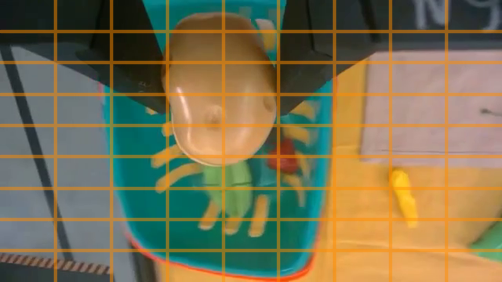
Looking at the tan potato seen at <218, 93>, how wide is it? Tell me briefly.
Maybe 4.0 cm.
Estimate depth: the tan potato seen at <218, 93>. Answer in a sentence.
The depth is 8.7 cm.
